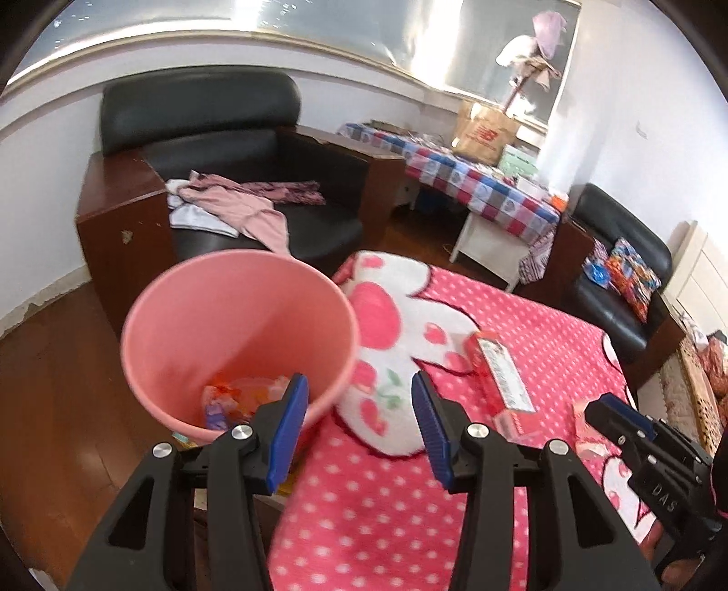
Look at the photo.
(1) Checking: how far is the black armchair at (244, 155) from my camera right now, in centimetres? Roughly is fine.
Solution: 83
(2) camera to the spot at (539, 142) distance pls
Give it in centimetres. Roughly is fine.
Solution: 136
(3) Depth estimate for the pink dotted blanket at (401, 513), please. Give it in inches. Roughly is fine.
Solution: 7
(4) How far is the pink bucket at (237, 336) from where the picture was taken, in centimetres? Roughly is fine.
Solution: 37
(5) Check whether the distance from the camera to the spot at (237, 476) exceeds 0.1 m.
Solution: No
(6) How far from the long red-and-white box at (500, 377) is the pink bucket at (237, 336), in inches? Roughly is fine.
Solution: 13
